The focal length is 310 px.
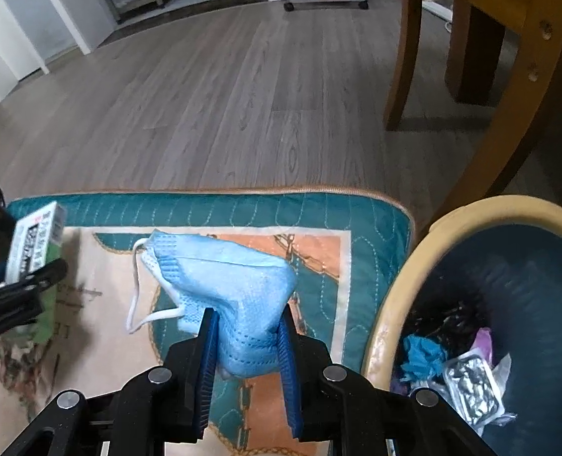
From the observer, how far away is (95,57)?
1.23 metres

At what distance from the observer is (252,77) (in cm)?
76.6

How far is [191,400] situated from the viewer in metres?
0.07

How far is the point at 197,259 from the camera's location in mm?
122

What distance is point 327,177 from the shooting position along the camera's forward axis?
21.73 inches

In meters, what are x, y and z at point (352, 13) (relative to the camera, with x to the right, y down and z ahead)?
(0.295, -0.813, 0.936)

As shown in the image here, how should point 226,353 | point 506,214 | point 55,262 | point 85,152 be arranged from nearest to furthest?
point 226,353
point 506,214
point 55,262
point 85,152

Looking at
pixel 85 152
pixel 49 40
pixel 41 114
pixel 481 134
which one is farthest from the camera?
pixel 49 40

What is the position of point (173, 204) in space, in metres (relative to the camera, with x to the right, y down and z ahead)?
(-0.095, -0.021, 0.262)

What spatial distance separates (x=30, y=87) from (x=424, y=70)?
7.347 ft

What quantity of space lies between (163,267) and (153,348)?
0.362ft

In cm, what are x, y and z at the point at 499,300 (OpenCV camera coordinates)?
(24.7, 7.6, 27.2)

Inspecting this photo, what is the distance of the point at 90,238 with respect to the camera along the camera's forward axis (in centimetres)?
26.2

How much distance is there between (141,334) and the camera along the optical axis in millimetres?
209

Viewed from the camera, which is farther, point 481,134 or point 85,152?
point 85,152

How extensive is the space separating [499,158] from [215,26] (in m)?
1.21

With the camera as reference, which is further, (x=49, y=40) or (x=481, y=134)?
(x=49, y=40)

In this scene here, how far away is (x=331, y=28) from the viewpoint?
87.6cm

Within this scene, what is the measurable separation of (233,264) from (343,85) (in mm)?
701

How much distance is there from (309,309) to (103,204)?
233mm

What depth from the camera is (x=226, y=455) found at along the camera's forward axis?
0.509 feet

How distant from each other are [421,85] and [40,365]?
892 mm

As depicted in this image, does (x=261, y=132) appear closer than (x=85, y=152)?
Yes
